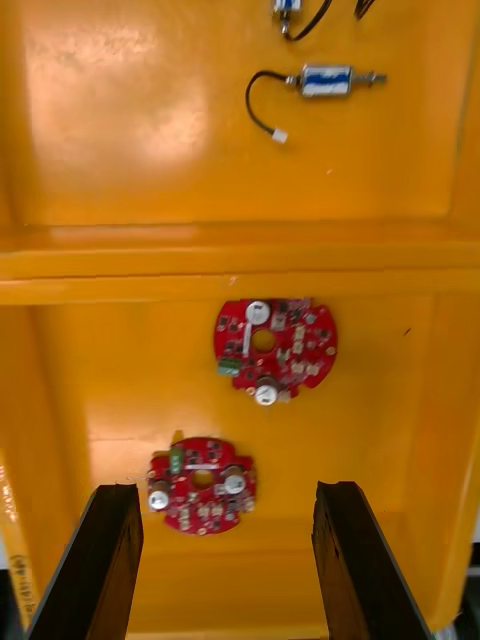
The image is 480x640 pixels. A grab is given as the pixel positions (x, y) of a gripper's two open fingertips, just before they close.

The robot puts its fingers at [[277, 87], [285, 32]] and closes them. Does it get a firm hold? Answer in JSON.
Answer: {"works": false, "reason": "blocked"}

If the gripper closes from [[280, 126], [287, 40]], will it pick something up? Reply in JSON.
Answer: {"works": false, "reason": "slips"}

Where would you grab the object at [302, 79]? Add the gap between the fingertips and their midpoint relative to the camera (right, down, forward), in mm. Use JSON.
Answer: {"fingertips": [[331, 116], [335, 50]], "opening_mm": 37, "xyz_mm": [64, -140, 242]}

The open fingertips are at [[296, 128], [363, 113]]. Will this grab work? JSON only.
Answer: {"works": false, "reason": "misses"}

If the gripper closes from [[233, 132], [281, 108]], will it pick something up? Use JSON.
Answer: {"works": true}

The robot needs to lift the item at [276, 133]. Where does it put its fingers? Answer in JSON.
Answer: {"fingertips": [[233, 128], [275, 106]]}

